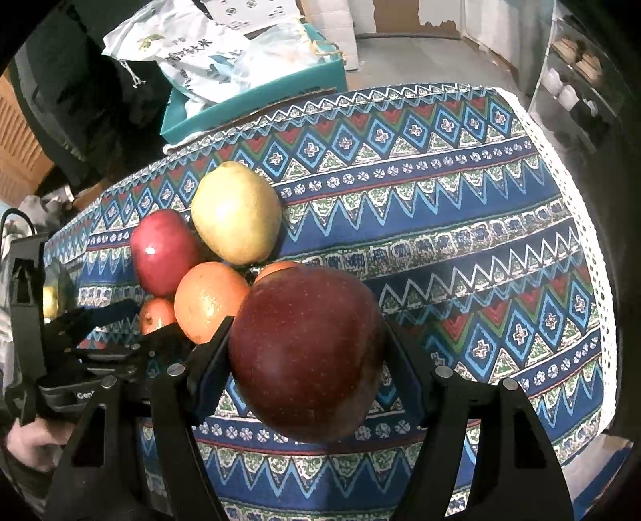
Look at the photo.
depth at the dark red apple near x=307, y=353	6.8 centimeters
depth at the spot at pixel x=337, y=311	7.6 centimeters
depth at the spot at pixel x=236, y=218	16.2 centimeters
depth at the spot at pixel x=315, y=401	6.8 centimeters
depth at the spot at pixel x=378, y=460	12.2 centimeters
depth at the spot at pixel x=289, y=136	23.1 centimeters
